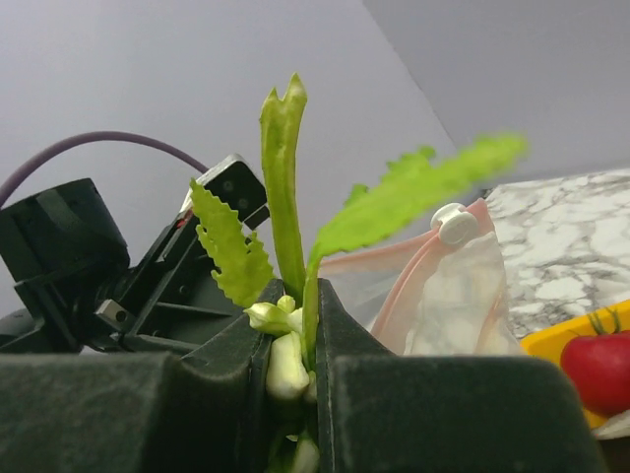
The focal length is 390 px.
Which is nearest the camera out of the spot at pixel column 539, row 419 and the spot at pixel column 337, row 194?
spot at pixel column 539, row 419
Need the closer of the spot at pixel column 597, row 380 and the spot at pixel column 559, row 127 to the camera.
spot at pixel column 597, row 380
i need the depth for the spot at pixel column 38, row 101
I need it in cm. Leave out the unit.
52.7
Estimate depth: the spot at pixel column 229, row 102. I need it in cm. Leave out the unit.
63.4
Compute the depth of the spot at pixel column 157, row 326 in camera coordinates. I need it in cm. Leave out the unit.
20.8
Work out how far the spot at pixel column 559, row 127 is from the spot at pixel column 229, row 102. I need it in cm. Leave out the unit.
53.7
